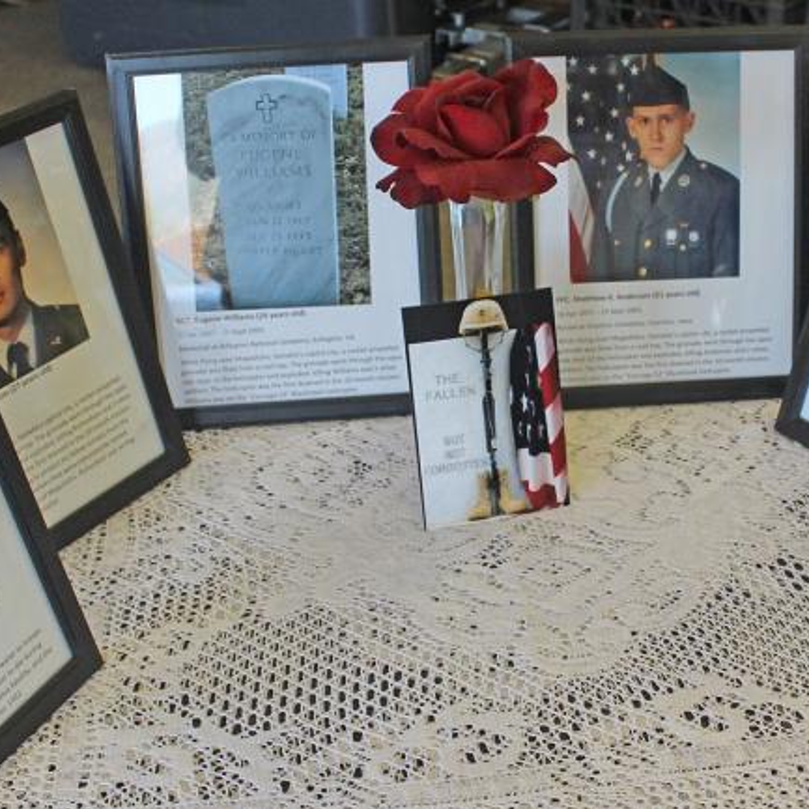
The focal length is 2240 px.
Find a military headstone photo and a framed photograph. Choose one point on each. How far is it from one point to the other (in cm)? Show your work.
Military headstone photo: at (277, 191), depth ≈ 177.1 cm
Framed photograph: at (21, 298), depth ≈ 163.3 cm
Gap in the image plane ≈ 19.9 cm
Depth gap = 177.1 - 163.3 = 13.8 cm
Straight-line distance = √(gap in the image plane² + depth gap²) = √(19.9² + 13.8²) = 24.2 cm
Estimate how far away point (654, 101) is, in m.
1.764
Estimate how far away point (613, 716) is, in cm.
151.1
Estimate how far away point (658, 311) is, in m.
1.820
